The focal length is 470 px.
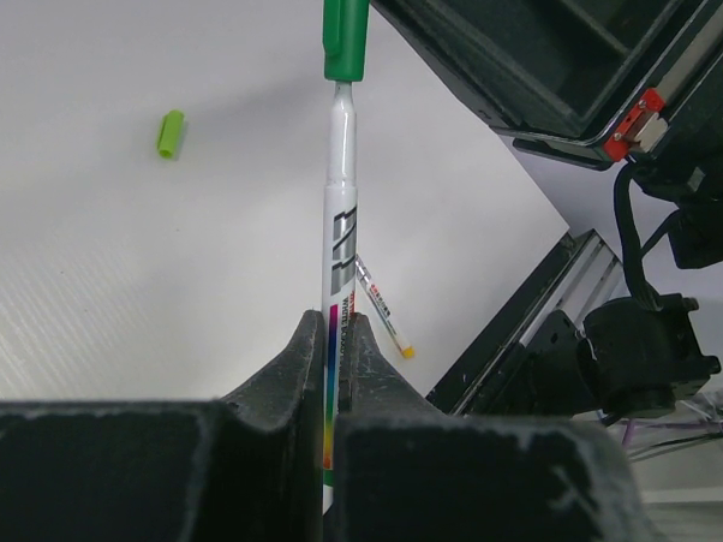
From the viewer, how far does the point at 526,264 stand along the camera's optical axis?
21.15 inches

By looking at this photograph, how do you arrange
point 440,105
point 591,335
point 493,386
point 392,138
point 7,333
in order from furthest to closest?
point 440,105 → point 392,138 → point 493,386 → point 591,335 → point 7,333

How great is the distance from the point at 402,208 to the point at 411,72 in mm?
217

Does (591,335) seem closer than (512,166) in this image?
Yes

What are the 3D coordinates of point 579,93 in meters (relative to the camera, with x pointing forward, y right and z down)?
(0.122, 0.057, -0.046)

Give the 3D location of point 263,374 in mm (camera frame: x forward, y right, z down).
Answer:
(96, -20, 21)

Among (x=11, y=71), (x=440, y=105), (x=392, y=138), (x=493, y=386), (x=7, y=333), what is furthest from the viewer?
(x=440, y=105)

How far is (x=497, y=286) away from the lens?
49.4cm

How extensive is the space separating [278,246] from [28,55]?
0.221m

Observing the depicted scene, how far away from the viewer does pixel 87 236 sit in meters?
0.299

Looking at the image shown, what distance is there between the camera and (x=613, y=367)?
1.174 feet

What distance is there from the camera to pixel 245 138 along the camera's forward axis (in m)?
0.400

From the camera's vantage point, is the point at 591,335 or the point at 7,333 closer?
the point at 7,333

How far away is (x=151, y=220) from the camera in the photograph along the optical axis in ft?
1.070

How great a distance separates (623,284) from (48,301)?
0.639m

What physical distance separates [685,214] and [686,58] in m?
0.099

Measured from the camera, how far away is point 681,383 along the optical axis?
33.1cm

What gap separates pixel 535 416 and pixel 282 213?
282 millimetres

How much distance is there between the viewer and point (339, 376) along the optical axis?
138mm

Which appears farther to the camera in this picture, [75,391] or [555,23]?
[75,391]

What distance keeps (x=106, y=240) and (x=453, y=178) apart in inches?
14.30

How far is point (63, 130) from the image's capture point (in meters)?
0.320

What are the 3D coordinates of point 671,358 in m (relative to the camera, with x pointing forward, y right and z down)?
(0.336, 0.223, 0.063)
